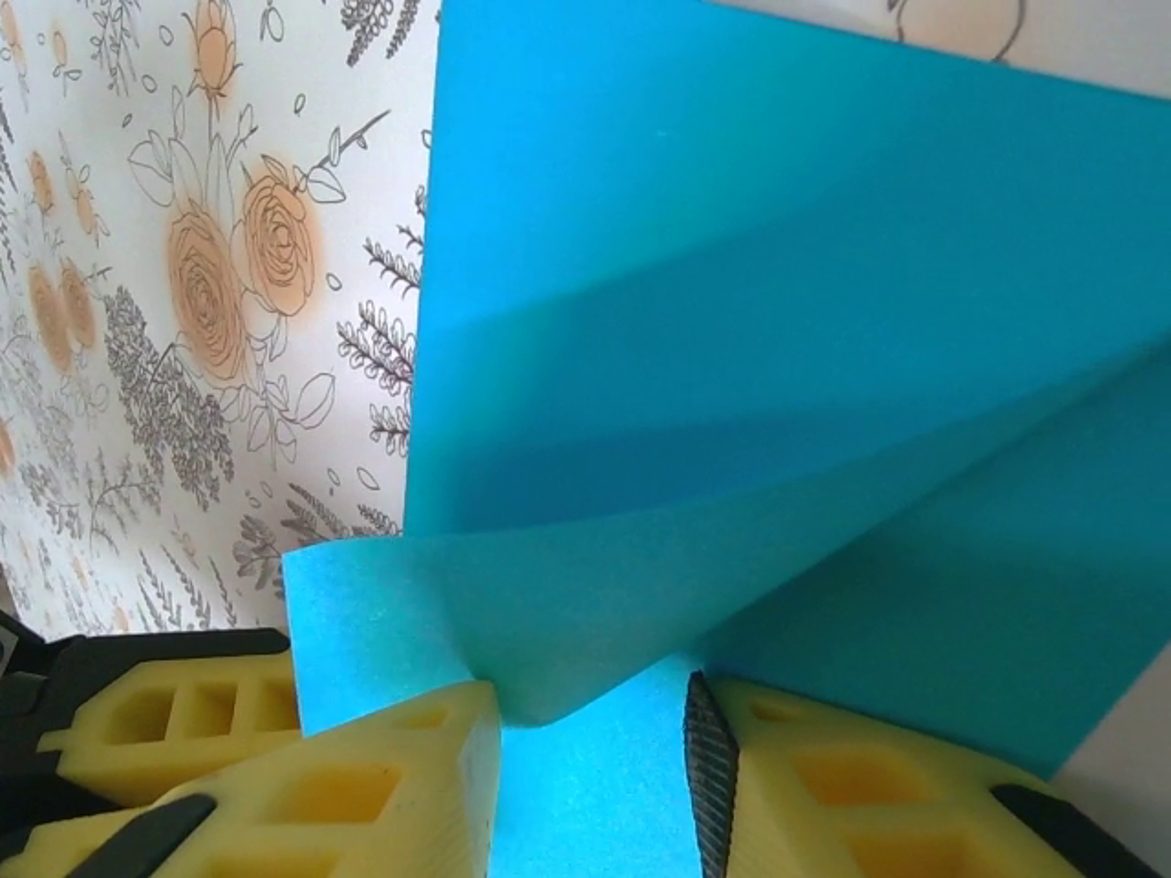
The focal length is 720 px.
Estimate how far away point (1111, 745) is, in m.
0.063
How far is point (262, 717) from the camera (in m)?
0.126
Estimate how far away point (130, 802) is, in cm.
11.8
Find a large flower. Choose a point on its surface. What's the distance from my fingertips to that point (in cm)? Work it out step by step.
Where the fingertips would meet: pixel (600, 710), depth ≈ 9.3 cm
Large flower: pixel (205, 284), depth ≈ 16.3 cm
Ahead = object depth - fingertip depth = 16.3 - 9.3 = 7.0 cm
Right of the fingertips ≈ -9.0 cm
Down from the fingertips ≈ -7.1 cm
Straight-line distance = √(ahead² + right² + down²) = √(7.0² + (-9.0)² + (-7.1)²) = 13.4 cm
